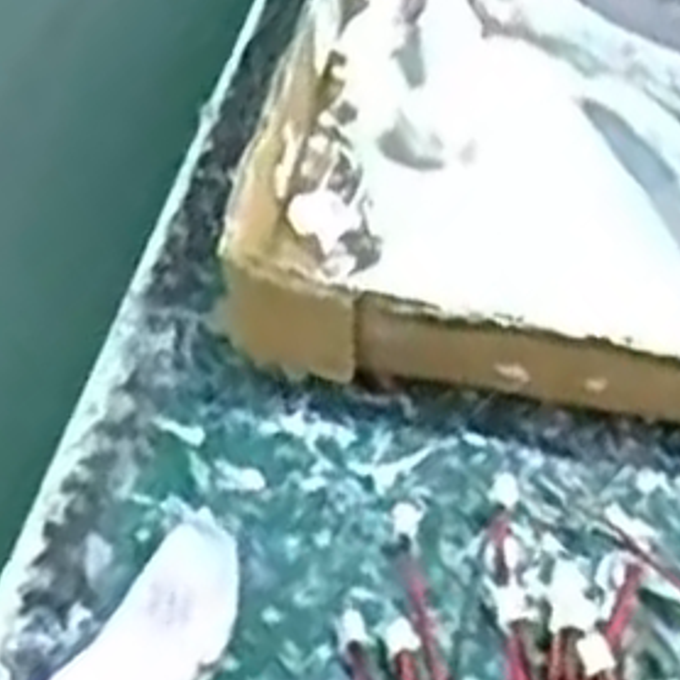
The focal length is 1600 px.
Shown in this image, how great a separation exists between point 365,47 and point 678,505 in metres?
0.196

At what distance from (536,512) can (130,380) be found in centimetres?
11.8

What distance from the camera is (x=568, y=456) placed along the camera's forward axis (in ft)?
1.408

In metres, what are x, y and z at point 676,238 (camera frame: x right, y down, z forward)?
(0.104, -0.031, 0.488)

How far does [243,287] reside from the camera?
428 millimetres

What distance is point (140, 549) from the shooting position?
1.342 ft

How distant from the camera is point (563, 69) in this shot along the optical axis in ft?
1.718

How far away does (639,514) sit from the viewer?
0.417 m

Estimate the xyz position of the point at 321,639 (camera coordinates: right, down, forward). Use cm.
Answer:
(-0.4, 7.2, 39.2)

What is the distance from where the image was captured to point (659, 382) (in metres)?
0.420

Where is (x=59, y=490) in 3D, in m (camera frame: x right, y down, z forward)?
(-0.072, 0.039, 0.423)

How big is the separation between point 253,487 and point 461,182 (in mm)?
132

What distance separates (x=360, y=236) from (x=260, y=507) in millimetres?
96

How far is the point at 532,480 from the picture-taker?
423 mm

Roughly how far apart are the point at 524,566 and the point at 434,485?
3.4 cm

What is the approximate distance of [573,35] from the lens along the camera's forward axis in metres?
0.527

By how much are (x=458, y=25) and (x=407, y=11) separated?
0.077ft

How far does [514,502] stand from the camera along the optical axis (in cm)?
41.7
